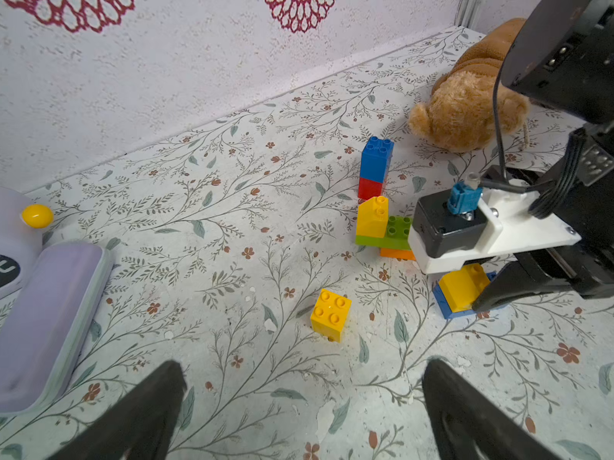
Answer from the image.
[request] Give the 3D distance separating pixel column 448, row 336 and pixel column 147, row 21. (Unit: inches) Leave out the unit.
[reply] 23.2
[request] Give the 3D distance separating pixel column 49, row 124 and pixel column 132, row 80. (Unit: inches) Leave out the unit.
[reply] 5.9
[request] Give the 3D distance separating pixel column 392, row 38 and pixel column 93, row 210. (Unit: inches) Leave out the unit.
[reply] 28.4
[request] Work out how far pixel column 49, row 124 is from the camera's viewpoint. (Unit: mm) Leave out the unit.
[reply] 433
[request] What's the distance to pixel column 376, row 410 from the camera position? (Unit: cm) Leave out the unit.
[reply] 23.4
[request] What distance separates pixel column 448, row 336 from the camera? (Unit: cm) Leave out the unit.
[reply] 26.0
